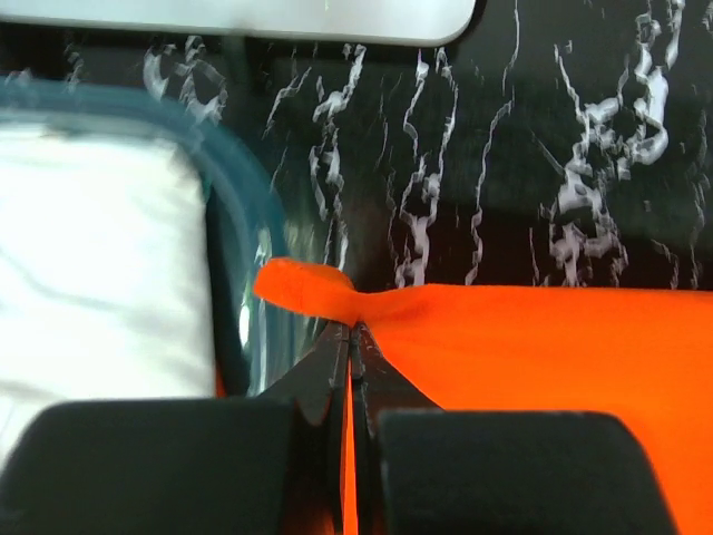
estimated depth of point x=136, y=415	1.3 in.
estimated depth of point x=138, y=444	1.3 in.
estimated depth of point x=582, y=120	10.5 in.
estimated depth of point x=499, y=140	10.7 in.
